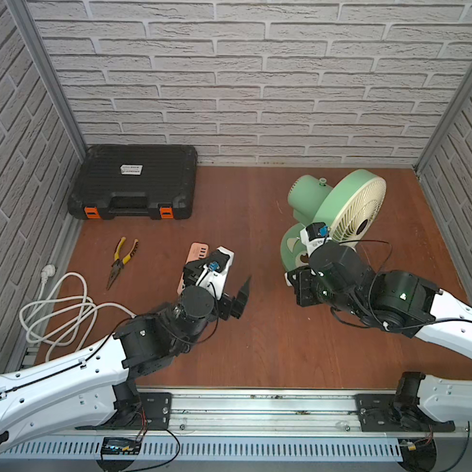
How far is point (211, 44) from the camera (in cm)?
92.9
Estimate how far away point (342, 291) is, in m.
0.526
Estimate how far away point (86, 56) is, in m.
0.959
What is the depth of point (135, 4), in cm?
85.4
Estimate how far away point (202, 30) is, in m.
0.899
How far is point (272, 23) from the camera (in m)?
0.880
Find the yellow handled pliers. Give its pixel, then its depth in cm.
(118, 263), 97.5 cm
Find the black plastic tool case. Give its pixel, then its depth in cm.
(134, 180), 109.5 cm
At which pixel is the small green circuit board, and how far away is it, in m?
(110, 444), 0.732 m
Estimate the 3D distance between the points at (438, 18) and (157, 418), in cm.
115.4
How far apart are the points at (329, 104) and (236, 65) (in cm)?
31.6
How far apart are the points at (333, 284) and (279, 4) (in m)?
0.692
